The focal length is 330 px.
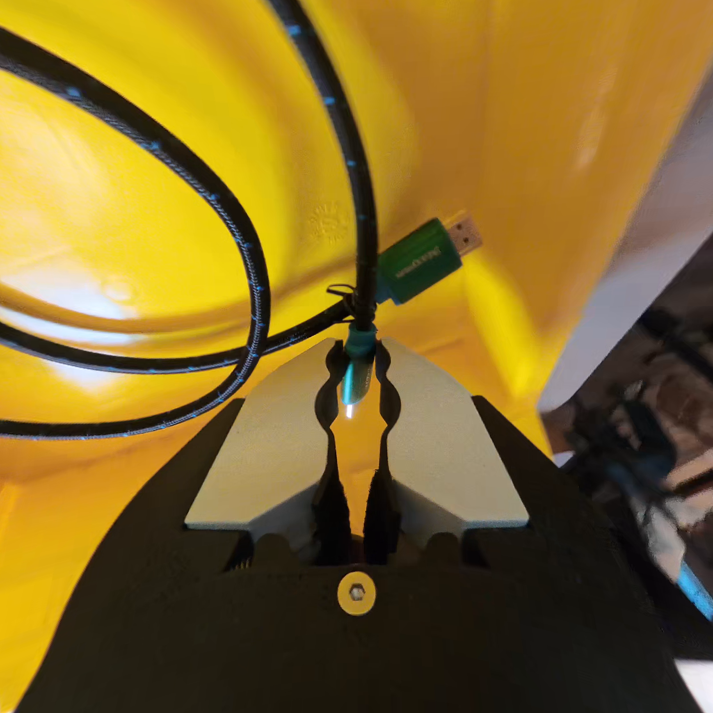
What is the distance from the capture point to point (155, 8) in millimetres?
73

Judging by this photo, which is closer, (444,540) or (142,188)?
(444,540)

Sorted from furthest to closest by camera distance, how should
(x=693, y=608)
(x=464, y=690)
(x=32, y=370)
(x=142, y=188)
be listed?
1. (x=693, y=608)
2. (x=32, y=370)
3. (x=142, y=188)
4. (x=464, y=690)

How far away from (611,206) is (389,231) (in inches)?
2.65

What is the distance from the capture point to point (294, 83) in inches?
3.45

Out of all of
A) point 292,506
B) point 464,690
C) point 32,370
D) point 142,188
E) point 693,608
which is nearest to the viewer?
point 464,690

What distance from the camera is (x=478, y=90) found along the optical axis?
98 mm

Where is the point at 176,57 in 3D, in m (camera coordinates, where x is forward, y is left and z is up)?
(0.079, 0.042, 0.069)

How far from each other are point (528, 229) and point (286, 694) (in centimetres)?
12.0

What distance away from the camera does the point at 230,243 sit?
0.376 feet

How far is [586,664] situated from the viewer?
0.134ft

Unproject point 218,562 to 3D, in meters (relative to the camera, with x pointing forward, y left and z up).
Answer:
(0.056, 0.024, -0.036)

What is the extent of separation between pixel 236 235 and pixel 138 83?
0.038m

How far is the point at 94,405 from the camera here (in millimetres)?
155

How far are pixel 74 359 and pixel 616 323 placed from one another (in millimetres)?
293

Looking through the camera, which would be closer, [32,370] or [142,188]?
[142,188]

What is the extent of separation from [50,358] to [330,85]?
0.436 feet

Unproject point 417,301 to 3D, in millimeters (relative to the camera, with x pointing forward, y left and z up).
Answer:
(155, -29, 26)

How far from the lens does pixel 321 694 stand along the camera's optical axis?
0.128ft

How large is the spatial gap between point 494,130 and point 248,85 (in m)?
0.071

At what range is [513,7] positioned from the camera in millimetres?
82

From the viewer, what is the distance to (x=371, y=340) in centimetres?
12.4

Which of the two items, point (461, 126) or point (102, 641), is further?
point (461, 126)
